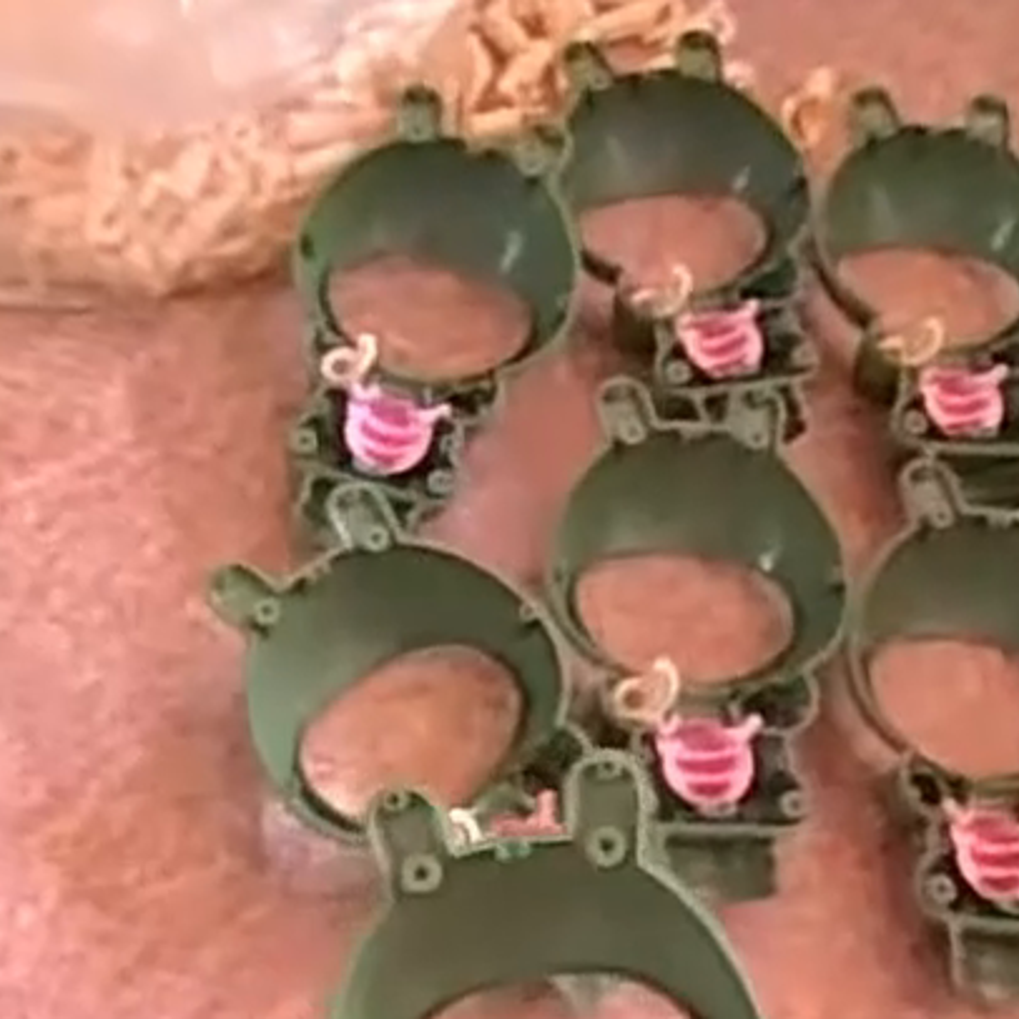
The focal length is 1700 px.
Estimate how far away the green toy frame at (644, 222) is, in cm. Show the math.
Opposite edges: (682, 35), (692, 425)
Physical span ≈ 8.8 cm
Span in pixels = √((692 − 682)² + (425 − 35)²) = 390 px
Distance = focal length × physical span / span in pixels = 1700 × 8.8 / 390 = 38.4 cm
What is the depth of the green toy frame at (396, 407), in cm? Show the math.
Opposite edges: (545, 177), (309, 532)
Physical span ≈ 9.0 cm
Span in pixels = √((545 − 309)² + (532 − 177)²) = 426 px
Distance = focal length × physical span / span in pixels = 1700 × 9.0 / 426 = 35.9 cm
